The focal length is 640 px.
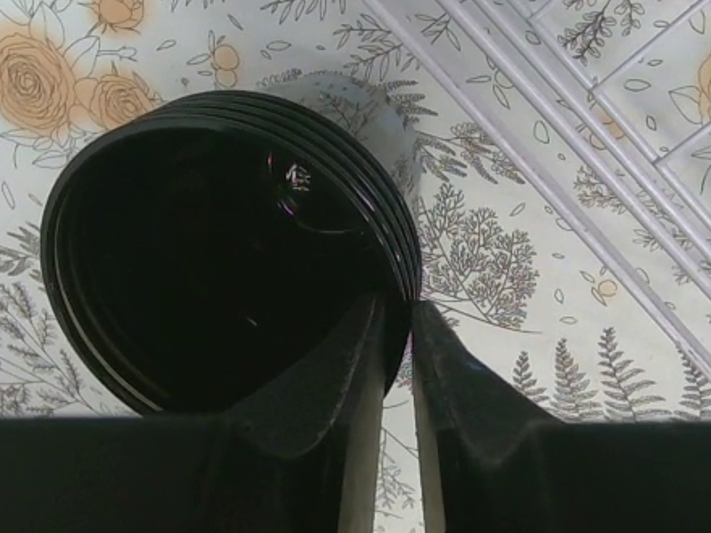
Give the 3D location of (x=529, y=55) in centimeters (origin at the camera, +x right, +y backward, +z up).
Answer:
(6.1, -21.4, 7.4)

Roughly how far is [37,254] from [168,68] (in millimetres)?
122

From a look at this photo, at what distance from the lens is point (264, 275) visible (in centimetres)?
20.9

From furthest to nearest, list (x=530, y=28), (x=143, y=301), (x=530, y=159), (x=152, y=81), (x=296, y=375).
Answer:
(x=152, y=81), (x=530, y=159), (x=530, y=28), (x=143, y=301), (x=296, y=375)

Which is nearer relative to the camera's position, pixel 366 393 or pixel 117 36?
pixel 366 393

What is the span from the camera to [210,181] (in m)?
0.197

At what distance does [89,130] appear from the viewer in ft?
0.893

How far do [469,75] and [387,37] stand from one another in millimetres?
33

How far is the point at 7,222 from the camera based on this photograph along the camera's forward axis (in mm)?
306

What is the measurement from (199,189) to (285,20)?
0.079 m

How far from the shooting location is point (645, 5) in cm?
19.9

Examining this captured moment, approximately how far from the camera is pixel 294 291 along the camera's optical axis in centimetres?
21.0

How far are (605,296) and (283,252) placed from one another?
0.432 feet

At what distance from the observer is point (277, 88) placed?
244 mm

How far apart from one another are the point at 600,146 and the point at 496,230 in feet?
0.167

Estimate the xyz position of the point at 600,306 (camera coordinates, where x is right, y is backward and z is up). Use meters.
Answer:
(0.100, -0.254, -0.016)

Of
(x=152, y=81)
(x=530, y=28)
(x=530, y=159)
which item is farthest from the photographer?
(x=152, y=81)

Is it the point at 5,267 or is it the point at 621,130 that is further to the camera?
the point at 5,267

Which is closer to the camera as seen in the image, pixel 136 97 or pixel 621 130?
pixel 621 130

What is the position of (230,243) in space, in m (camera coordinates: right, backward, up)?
(-0.040, -0.206, 0.008)

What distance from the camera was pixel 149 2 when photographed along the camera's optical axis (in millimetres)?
240

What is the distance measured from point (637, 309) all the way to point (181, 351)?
0.579 ft

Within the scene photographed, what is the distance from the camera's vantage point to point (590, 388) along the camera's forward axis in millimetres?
273
